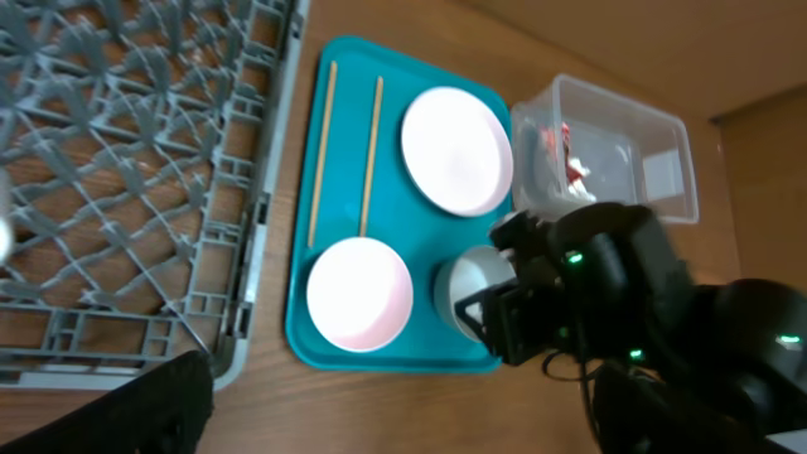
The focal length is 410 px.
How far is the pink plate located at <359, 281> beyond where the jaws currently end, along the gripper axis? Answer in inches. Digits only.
12.5
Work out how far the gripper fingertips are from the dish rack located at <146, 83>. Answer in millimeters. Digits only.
445
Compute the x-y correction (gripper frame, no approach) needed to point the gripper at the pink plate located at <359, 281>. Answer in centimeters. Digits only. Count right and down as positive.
[-5.0, 18.5]
